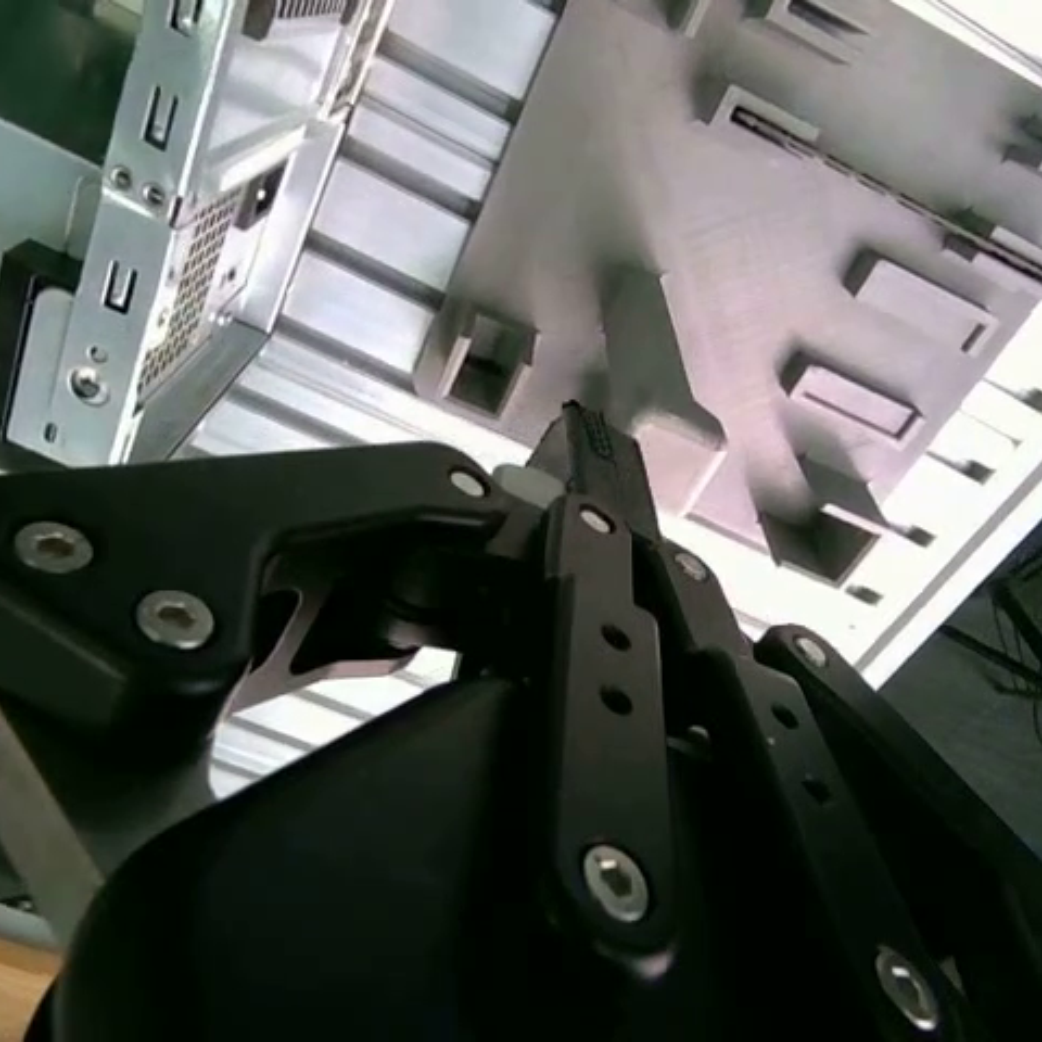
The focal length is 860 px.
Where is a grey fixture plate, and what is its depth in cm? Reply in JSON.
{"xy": [617, 179], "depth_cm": 32.4}
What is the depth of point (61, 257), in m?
0.192
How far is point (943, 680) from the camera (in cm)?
150.7
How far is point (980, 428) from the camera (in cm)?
37.9
